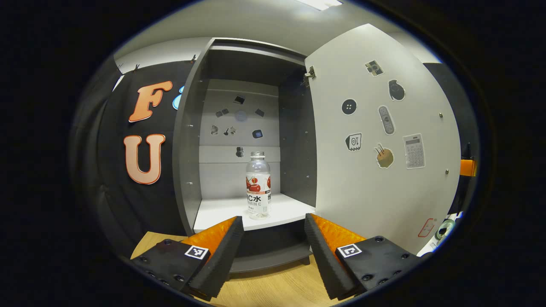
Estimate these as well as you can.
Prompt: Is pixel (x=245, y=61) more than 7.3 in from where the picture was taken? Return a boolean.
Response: True

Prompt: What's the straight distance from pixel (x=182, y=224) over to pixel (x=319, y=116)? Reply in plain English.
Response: Approximately 34.3 in.

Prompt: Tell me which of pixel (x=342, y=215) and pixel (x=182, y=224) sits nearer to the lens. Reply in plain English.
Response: Pretty sure it's pixel (x=342, y=215).

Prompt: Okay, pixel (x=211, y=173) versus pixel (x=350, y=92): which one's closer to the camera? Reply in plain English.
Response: Pixel (x=350, y=92) is closest.

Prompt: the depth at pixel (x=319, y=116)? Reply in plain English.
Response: 14.4 in, roughly.

